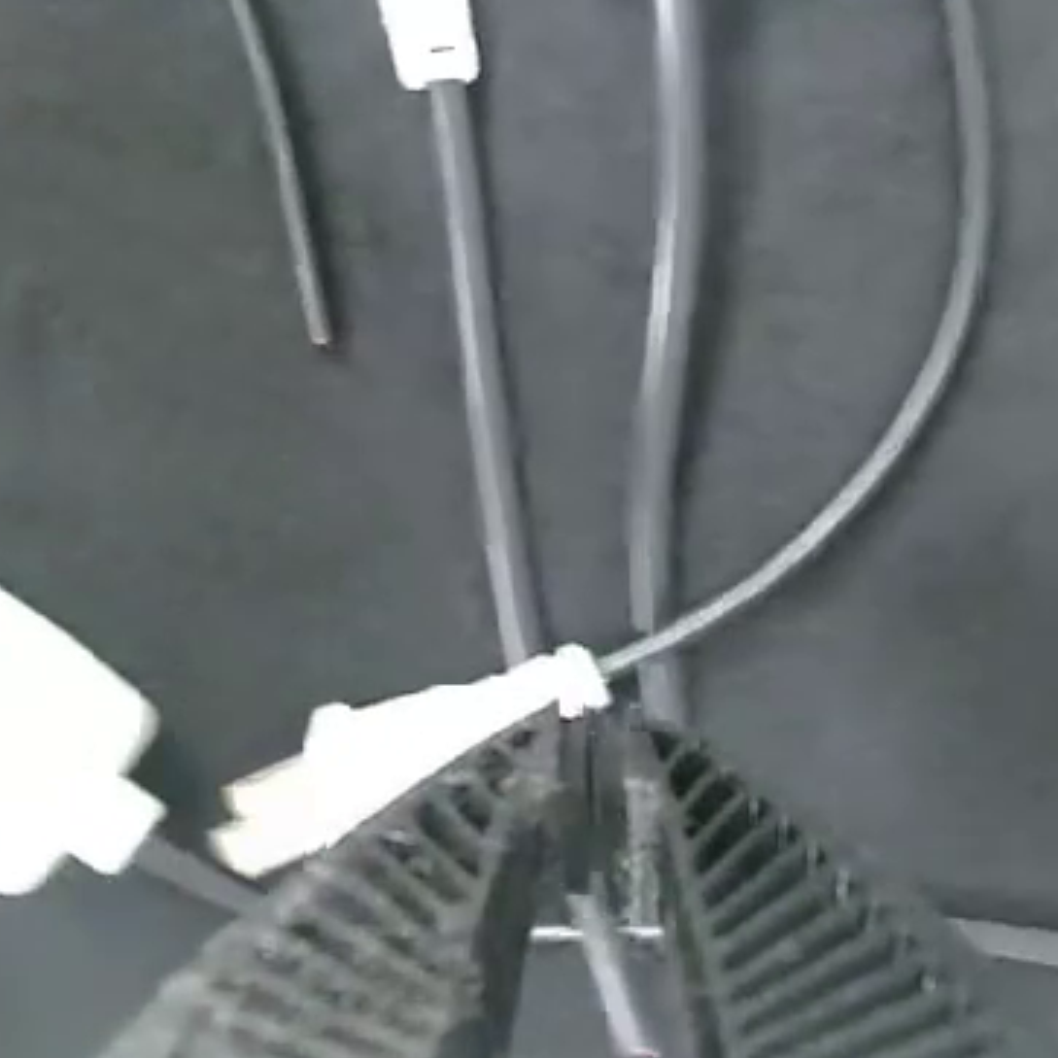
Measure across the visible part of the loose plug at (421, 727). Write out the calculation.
Actual span ≈ 5.9 cm
Edge pixels: (207, 835), (582, 647)
Span in the image = √((582 - 207)² + (835 - 647)²) = 419 px
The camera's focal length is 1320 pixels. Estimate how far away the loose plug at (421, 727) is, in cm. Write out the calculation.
Depth = focal length · actual span / span in the image = 1320 · 5.9 / 419 = 18.6 cm
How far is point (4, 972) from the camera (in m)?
0.188
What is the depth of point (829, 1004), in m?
0.093
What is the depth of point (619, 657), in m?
0.176
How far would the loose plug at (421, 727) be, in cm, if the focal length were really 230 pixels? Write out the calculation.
Depth = focal length · actual span / span in the image = 230 · 5.9 / 419 = 3.2 cm
